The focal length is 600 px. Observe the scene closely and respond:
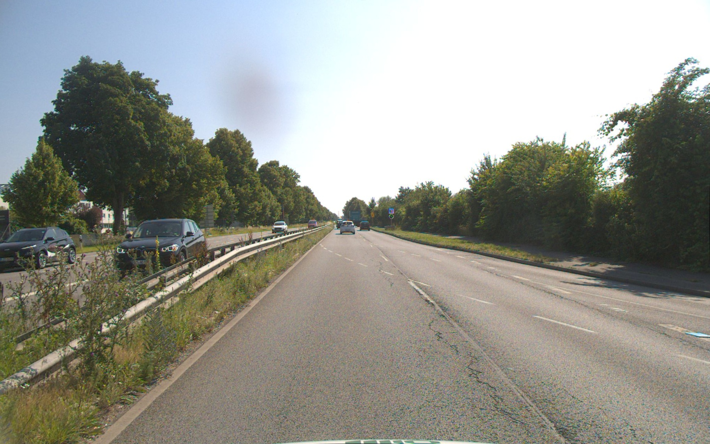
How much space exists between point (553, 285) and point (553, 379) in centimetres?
1012

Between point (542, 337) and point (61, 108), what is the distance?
60.2 meters

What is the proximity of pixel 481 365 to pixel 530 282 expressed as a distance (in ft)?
33.8

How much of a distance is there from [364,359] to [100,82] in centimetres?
5824

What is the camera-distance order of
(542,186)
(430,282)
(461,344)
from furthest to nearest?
(542,186) > (430,282) > (461,344)

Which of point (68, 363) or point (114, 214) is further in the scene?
point (114, 214)

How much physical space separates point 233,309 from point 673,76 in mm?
17176

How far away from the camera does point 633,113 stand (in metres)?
21.0

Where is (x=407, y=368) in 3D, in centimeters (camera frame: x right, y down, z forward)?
(50, 151, 631)

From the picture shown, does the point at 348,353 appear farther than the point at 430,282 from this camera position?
No

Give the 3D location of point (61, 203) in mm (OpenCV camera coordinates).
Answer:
(-22696, -1064, 45339)

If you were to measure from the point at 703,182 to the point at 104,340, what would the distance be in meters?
19.5

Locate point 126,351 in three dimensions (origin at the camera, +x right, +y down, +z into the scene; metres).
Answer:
(-2.22, 1.20, 5.65)

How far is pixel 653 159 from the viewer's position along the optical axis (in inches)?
796

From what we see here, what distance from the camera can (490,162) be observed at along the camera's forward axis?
159 ft

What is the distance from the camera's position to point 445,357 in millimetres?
6812

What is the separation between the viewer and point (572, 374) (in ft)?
20.3

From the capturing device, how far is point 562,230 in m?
29.0

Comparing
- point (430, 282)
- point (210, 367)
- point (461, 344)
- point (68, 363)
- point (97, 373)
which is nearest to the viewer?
point (97, 373)

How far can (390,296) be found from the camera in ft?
40.3

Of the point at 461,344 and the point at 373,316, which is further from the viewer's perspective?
the point at 373,316

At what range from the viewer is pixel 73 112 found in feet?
180

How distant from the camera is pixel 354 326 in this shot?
868 cm
